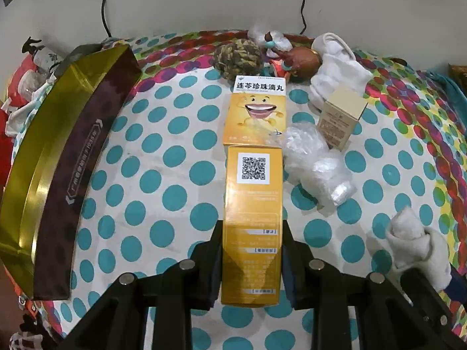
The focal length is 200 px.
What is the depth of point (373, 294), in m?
0.055
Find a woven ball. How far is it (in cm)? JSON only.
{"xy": [240, 56], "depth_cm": 18.9}
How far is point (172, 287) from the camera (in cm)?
6.1
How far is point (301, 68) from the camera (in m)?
0.200
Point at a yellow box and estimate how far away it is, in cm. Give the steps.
Location: (253, 191)
Edges: (223, 225), (281, 227)
Size in pixels = √((281 − 223)² + (227 − 225)²) = 58 px
True size ≈ 2.9 cm
Distance from the camera = focal length × true size / size in pixels = 200 × 2.9 / 58 = 10.0 cm
